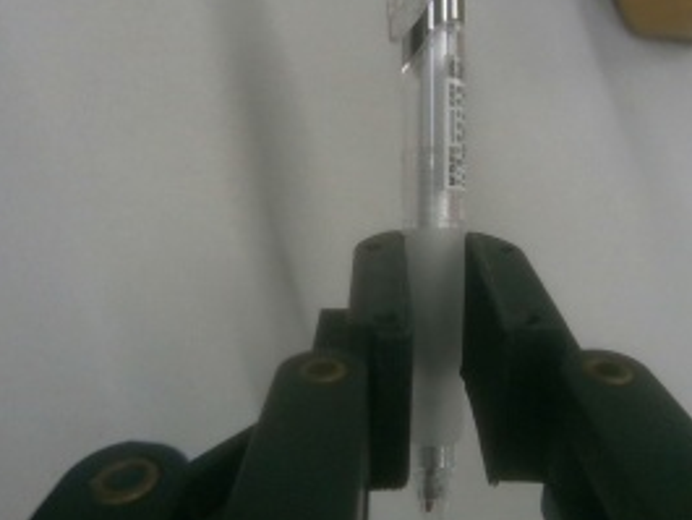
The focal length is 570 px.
distance from the surface at (163, 343) to the surface at (487, 293)? Reply in plain English. The distance is about 8.8 cm.
Report the depth value at the surface at (43, 16). Reply in plain English. That's 14.1 cm.
Distance of the surface at (487, 293) from the lens? Reply in plain English. Close to 7.8 cm.
What is the distance between the surface at (578, 304) and the surface at (654, 270), measured point to point? Reply in plain English. Approximately 3.9 cm.
